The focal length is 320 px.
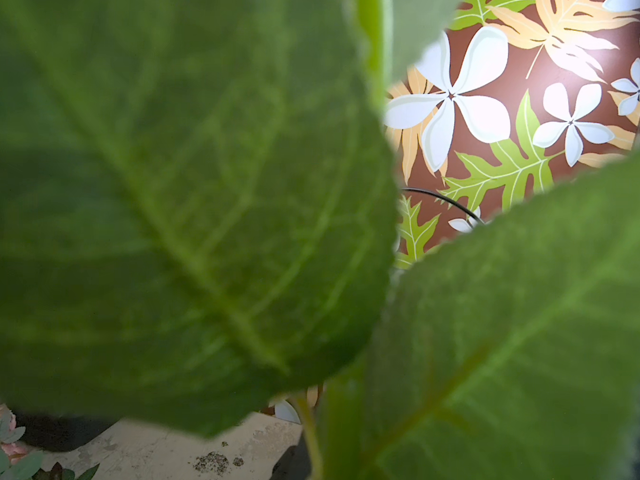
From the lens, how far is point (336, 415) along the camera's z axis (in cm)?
7.0

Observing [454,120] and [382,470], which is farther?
[454,120]

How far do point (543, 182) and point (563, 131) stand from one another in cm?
9.7

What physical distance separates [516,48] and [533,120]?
135mm

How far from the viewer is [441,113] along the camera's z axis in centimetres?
65.1

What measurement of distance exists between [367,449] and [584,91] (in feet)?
2.641

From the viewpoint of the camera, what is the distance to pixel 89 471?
0.463 meters

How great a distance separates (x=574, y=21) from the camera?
60.7cm

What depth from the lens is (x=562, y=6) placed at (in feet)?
1.996

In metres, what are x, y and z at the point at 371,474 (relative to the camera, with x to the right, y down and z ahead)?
(0.011, 0.044, 0.063)

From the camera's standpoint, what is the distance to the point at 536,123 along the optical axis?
0.628 m

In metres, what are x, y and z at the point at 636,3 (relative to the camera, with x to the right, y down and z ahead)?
(0.592, -0.412, 0.592)

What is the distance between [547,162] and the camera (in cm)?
63.1

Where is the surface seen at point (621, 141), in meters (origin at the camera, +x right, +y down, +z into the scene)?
(0.585, -0.178, 0.610)

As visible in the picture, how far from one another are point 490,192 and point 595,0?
37.6 centimetres

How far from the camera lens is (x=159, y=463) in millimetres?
524

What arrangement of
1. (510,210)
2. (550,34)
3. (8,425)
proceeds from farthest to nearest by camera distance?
(550,34) → (8,425) → (510,210)

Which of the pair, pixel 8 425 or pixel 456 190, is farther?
pixel 456 190

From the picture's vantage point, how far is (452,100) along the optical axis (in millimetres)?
646

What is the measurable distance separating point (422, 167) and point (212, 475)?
655mm

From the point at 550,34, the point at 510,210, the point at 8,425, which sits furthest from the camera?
the point at 550,34

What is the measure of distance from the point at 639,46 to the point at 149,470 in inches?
43.99
